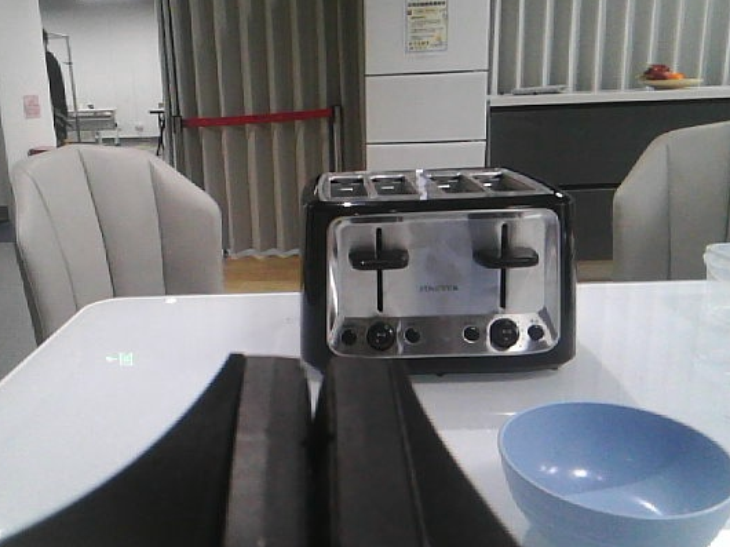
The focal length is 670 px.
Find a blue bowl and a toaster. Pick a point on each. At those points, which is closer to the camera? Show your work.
Blue bowl: at (623, 485), depth: about 45.3 cm
Toaster: at (440, 269), depth: about 62.9 cm
Depths: 45.3 < 62.9
Closer to the camera: blue bowl
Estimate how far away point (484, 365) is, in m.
0.64
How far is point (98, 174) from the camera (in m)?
1.56
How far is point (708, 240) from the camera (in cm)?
170.1
